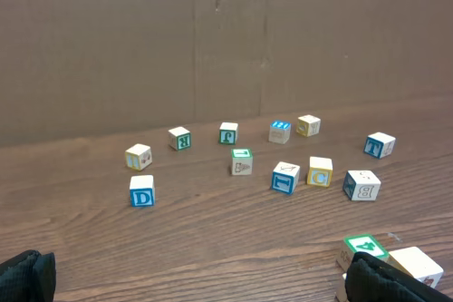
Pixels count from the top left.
required lateral move for the pale cube at pixel (409, 259):
Right.
